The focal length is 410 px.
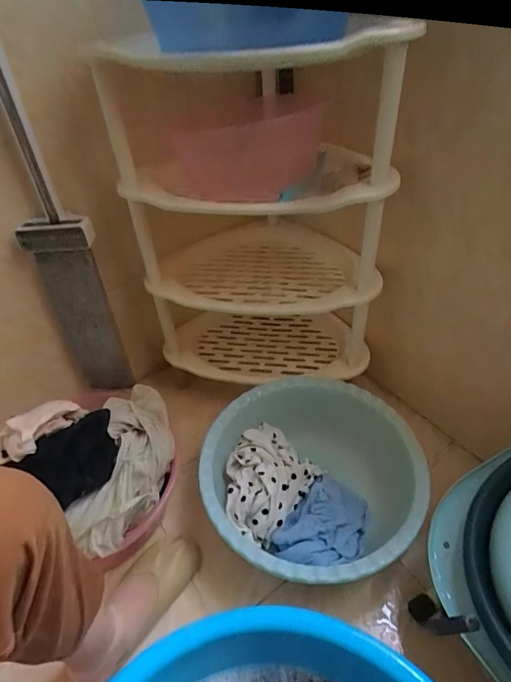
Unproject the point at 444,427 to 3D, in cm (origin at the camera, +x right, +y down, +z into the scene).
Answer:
(39.7, 18.2, 87.0)

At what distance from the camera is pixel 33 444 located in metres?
0.61

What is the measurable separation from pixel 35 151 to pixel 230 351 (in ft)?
1.78

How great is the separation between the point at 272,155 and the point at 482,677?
85.2 cm

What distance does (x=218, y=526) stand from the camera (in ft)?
2.12

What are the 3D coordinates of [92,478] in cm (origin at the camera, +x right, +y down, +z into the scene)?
(-23.7, 20.0, 60.4)

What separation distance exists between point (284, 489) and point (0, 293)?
2.046 feet

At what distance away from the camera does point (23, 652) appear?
394mm

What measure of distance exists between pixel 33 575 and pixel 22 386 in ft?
1.99

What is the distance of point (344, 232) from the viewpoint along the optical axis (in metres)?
0.93

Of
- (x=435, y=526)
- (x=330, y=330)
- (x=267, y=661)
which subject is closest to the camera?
(x=267, y=661)

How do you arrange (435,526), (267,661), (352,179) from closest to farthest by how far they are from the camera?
(267,661) < (435,526) < (352,179)

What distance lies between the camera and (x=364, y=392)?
818 millimetres

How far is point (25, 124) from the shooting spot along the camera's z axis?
0.65 meters

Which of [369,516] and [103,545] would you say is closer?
[103,545]

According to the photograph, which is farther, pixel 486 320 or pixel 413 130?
pixel 486 320

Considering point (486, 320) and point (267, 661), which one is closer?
point (267, 661)

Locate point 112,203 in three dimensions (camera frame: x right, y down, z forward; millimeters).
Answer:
(-303, -292, 878)

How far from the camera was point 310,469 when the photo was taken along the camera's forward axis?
2.587ft

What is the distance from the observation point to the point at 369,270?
73.1cm

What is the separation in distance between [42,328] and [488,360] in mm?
844

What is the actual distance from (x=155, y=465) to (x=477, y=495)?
47.6cm

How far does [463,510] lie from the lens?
576 millimetres
